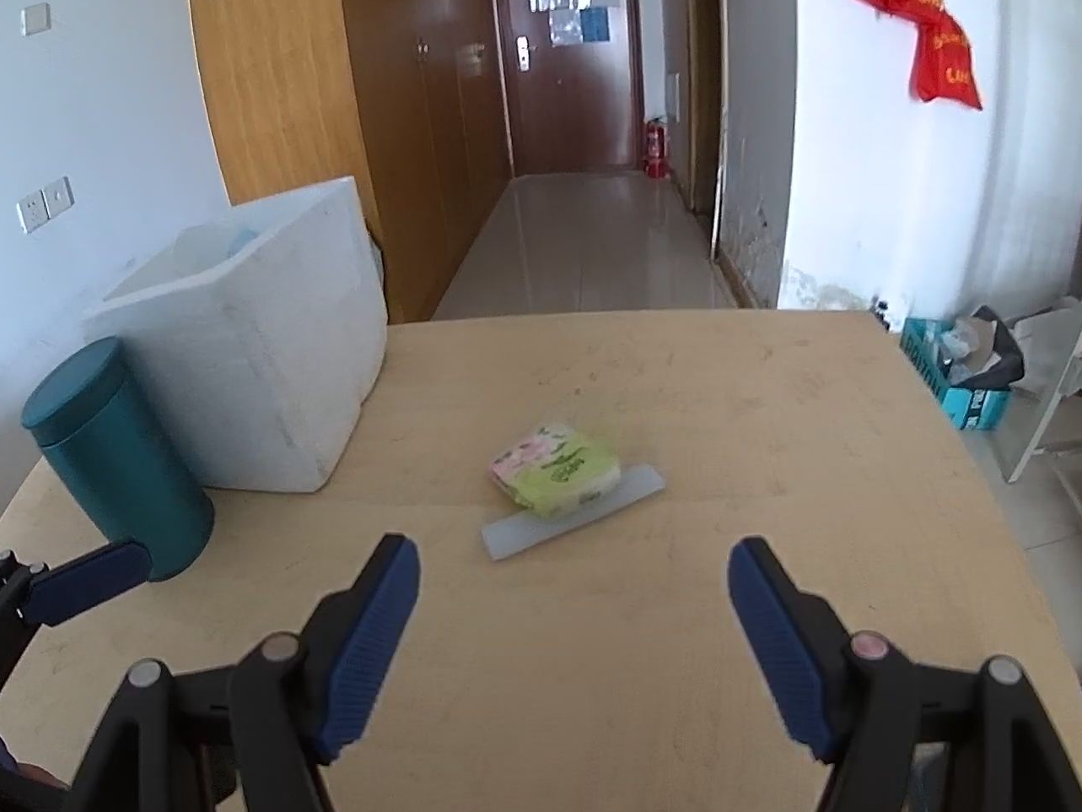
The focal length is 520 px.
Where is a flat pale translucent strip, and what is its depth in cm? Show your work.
Position in the image: (572, 517)
Opposite edges: (484, 547), (660, 474)
Span in pixels = √((660 - 484)² + (547 - 474)²) = 191 px
Actual span ≈ 11.0 cm
Depth = focal length × actual span / span in pixels = 520 × 11.0 / 191 = 29.9 cm
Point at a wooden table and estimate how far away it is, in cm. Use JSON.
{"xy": [740, 423], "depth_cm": 33.9}
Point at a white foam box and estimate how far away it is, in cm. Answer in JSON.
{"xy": [268, 372], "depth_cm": 26.0}
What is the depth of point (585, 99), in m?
3.332
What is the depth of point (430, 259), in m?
2.019
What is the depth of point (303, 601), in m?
0.248
